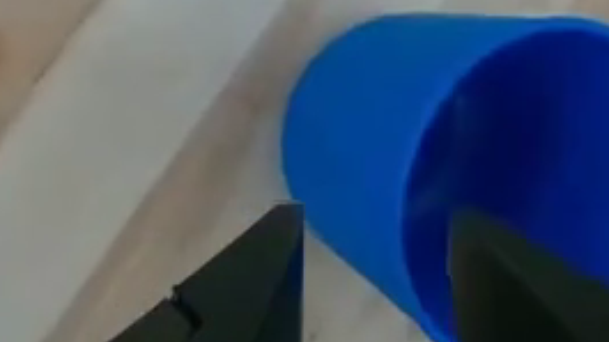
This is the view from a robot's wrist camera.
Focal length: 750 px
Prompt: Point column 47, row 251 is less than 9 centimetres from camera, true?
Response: No

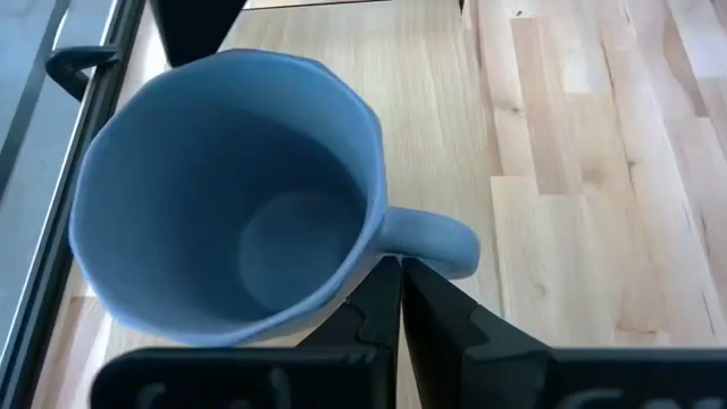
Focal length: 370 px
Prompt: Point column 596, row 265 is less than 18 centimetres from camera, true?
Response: No

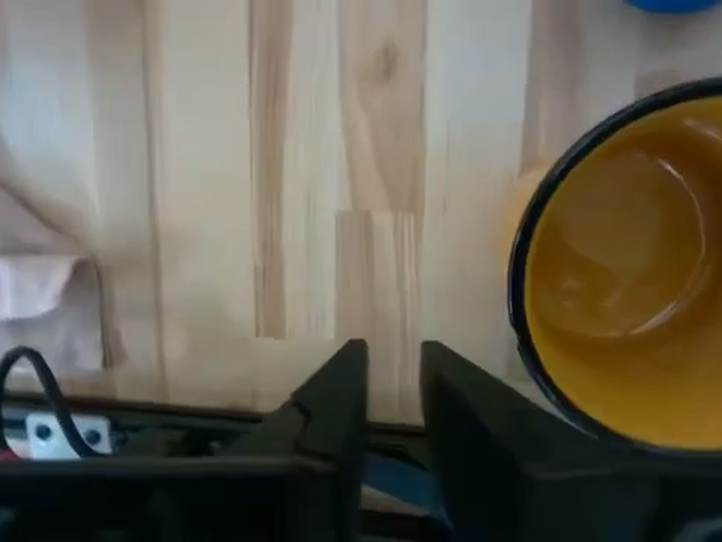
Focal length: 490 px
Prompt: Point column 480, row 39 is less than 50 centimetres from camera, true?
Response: Yes

